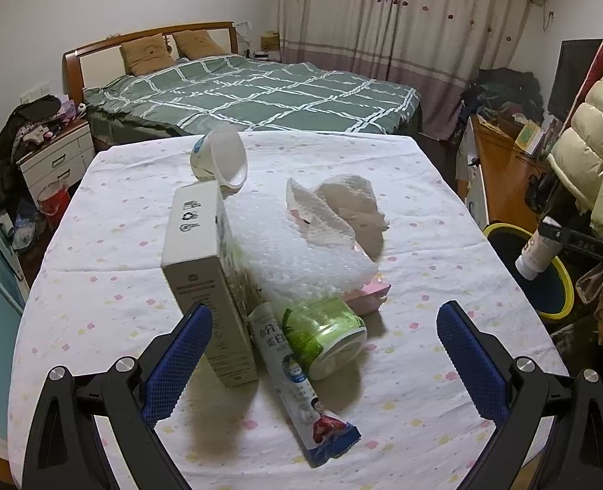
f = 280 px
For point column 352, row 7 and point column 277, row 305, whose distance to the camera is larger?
point column 352, row 7

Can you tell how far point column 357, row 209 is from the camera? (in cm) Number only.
27.1

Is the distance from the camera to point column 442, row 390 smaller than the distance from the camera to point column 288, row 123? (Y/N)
Y

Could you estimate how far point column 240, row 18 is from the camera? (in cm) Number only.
235.7

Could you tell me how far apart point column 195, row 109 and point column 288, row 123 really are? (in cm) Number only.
51.4

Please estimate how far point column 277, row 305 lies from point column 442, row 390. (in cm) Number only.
15.7

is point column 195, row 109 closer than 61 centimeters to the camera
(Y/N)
N

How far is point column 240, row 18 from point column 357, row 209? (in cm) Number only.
339.8

